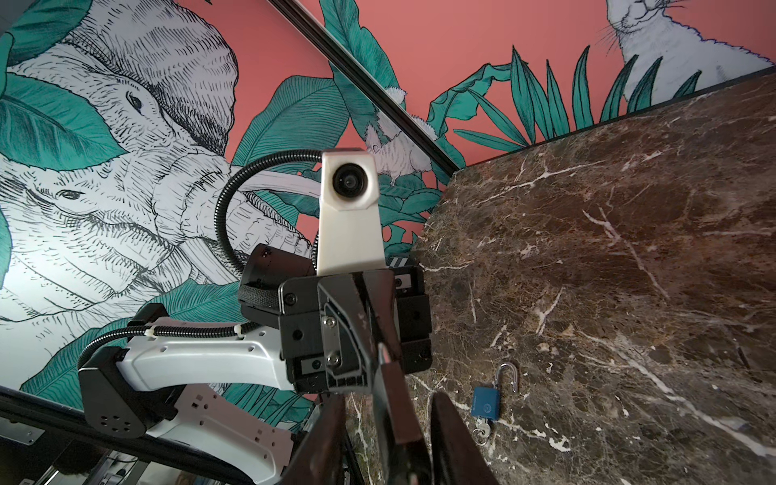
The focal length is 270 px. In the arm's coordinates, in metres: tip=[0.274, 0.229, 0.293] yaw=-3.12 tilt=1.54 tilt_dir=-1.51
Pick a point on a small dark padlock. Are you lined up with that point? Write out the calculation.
Small dark padlock: pixel (486, 401)
Spot straight below the gripper: (381, 407)
Error right in the image ≈ -0.092 m (measured in the arm's xy plane; from this camera angle, the point appears right of the landing spot)
Error up in the image ≈ 0.164 m
Image right, in the arm's axes = (cos(yaw), sin(yaw)) = (cos(-3.12), sin(-3.12)) = (-1.000, -0.022)
Image up, in the arm's axes = (-sin(yaw), cos(yaw)) = (0.022, -1.000)
Move = error right · image right + error up · image up = -0.092 · (-1.000, -0.022) + 0.164 · (0.022, -1.000) = (0.096, -0.162) m
Goal = tip + move = (0.274, 0.229) + (0.096, -0.162) = (0.370, 0.067) m
Distance to move = √(0.096² + (-0.162)²) = 0.188 m
Lined up (within 0.02 m)? 0.188 ≥ 0.02, so no
